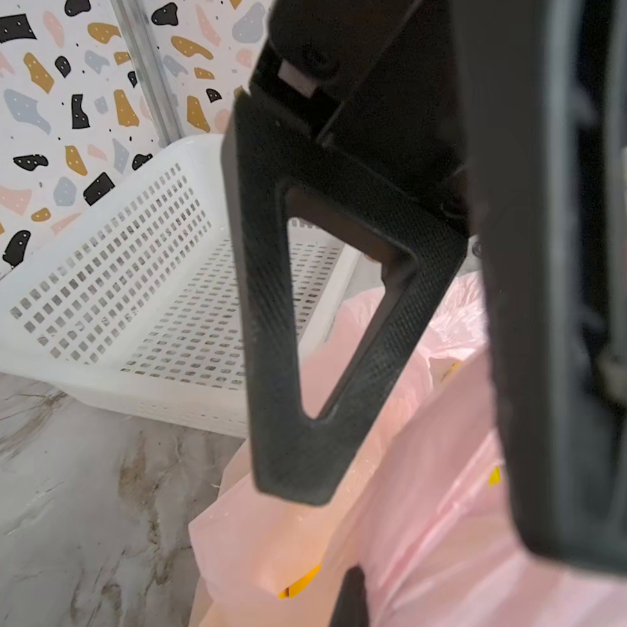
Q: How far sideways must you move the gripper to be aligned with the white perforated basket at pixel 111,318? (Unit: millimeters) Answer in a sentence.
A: Lining my fingers up with the white perforated basket at pixel 111,318 takes a sideways move of 254 millimeters left.
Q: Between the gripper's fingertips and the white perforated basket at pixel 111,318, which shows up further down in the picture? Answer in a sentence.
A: In the picture, the gripper's fingertips appear further down.
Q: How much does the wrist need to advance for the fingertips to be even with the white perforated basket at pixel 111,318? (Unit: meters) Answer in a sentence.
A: Measured along the approach axis, the fingertips are short of the white perforated basket at pixel 111,318 by 0.318 meters.
